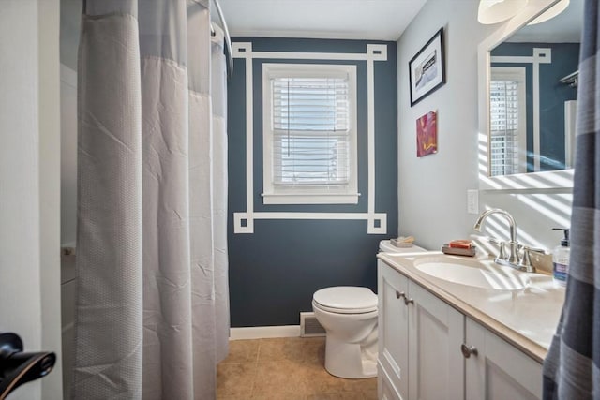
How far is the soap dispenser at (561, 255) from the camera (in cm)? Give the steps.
Edge pixels: (561, 227), (560, 281)
Real span ≈ 17.8 cm
Span in pixels = √((561 - 560)² + (281 - 227)²) = 54 px
Focal length ≈ 250 px
Depth = focal length · real span / span in pixels = 250 · 17.8 / 54 = 82.4 cm
